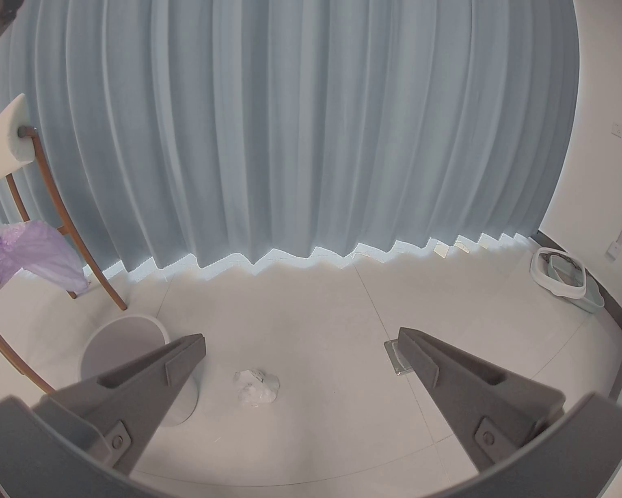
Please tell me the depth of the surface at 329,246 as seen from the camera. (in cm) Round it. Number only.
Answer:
92
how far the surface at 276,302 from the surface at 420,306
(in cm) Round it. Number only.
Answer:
54
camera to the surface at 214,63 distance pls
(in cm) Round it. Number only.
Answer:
47
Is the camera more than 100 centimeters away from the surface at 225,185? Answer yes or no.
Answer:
no
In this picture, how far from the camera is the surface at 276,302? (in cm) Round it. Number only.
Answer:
75
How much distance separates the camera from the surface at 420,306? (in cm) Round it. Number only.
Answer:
73
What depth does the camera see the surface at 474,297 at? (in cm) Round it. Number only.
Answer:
75
